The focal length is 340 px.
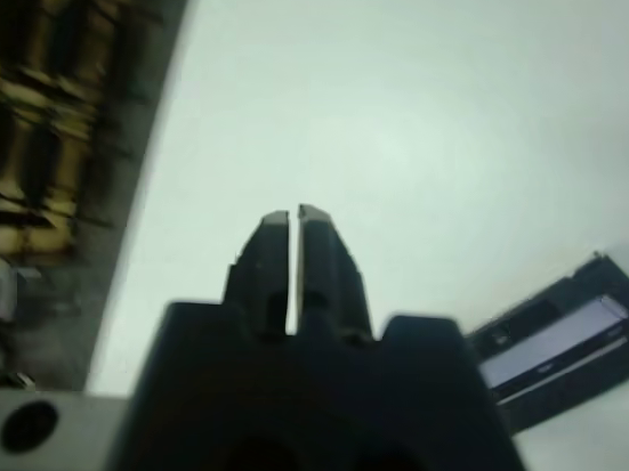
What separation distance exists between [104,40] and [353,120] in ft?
7.725

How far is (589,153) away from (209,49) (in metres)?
0.400

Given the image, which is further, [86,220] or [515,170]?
[86,220]

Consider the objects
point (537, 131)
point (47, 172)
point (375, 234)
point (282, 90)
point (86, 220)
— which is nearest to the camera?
point (537, 131)

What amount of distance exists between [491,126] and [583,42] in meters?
0.069

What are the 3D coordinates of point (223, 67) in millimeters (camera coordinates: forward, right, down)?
(396, -108, -197)

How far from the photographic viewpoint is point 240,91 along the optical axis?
1.237ft

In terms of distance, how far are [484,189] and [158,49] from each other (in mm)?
2248

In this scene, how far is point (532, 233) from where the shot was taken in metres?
0.218

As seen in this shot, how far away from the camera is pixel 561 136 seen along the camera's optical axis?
0.217 metres

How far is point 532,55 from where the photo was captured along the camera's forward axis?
23.2cm

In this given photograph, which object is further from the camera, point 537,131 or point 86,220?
point 86,220

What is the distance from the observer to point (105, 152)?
2160 mm

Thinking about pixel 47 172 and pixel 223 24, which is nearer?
pixel 223 24

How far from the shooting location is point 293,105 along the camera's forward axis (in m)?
0.335

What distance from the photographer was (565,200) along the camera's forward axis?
0.211m

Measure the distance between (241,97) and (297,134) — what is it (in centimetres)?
9.7

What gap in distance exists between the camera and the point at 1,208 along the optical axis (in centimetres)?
175.1

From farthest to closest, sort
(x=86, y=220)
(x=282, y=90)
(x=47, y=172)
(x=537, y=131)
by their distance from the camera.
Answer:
1. (x=86, y=220)
2. (x=47, y=172)
3. (x=282, y=90)
4. (x=537, y=131)

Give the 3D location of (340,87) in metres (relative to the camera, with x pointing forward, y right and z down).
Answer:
(0.308, 0.023, -0.133)

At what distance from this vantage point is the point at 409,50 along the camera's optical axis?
0.913ft

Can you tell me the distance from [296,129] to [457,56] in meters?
0.145

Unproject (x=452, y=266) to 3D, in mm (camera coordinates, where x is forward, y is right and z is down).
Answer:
(240, 96, 22)
